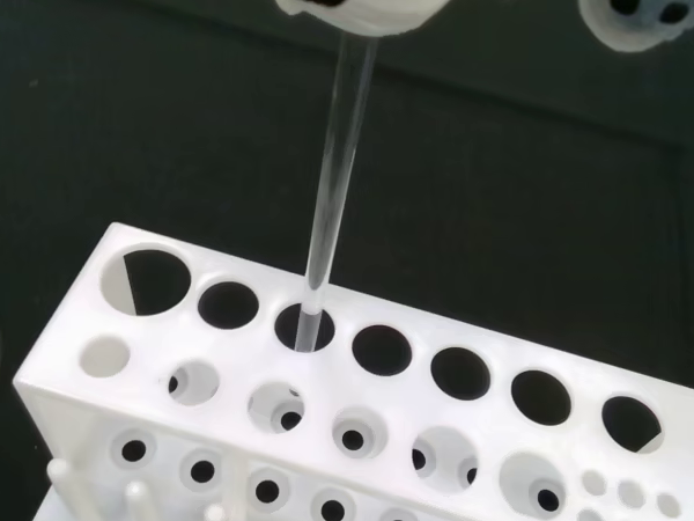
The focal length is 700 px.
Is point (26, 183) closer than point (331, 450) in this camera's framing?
No

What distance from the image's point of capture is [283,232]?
39.0 cm

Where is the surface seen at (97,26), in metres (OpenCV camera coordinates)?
(-0.165, -0.156, 0.472)

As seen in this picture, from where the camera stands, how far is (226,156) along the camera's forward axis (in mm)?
418

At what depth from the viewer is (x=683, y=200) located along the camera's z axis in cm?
43.9

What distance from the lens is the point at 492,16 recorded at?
0.531 metres

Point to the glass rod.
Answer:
(332, 175)

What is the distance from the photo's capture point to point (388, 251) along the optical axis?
0.391m

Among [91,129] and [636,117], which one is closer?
[91,129]

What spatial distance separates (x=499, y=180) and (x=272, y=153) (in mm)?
139

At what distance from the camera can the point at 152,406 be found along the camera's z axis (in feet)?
0.757

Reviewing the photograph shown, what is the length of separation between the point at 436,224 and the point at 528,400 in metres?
0.128

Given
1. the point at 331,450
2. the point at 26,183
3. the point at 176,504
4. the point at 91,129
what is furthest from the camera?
the point at 91,129

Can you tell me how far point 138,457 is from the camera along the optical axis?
30.8cm

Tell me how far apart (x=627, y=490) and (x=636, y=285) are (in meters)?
0.184

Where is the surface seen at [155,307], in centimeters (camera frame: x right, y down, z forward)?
(-9.6, 2.3, 35.4)

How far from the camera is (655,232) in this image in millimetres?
421

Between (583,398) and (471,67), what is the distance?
0.995 feet
